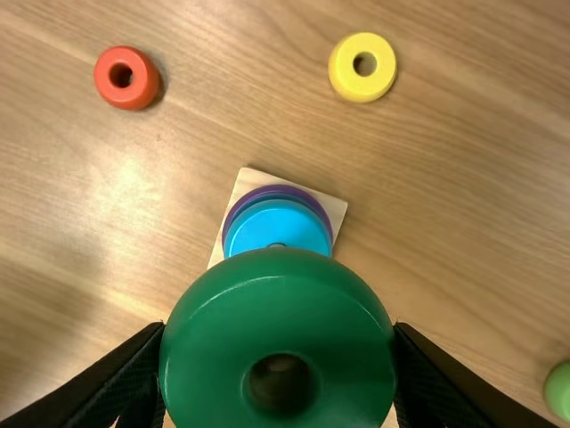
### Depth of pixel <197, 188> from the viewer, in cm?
approximately 27.0cm

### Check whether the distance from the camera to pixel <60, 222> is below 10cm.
no

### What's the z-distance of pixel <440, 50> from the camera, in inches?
approximately 10.2in

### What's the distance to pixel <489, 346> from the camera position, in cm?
approximately 29.5cm

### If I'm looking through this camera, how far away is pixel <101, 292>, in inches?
approximately 11.0in

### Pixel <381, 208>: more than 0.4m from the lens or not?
no

